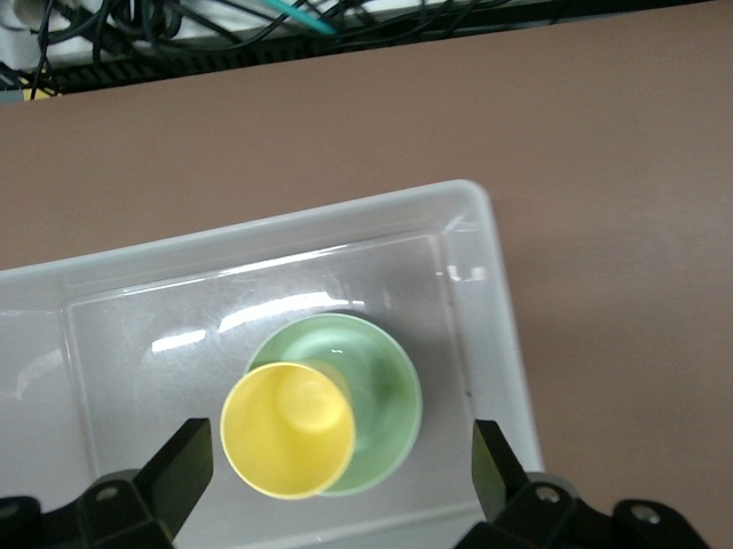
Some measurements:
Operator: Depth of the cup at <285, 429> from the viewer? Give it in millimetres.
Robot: 316mm.
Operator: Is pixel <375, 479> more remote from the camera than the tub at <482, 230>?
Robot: Yes.
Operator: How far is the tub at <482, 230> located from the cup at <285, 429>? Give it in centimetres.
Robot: 19.5cm.
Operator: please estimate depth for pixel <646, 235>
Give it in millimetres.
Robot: 340mm.
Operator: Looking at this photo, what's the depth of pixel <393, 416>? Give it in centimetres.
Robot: 31.6cm.
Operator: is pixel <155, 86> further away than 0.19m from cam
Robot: Yes.
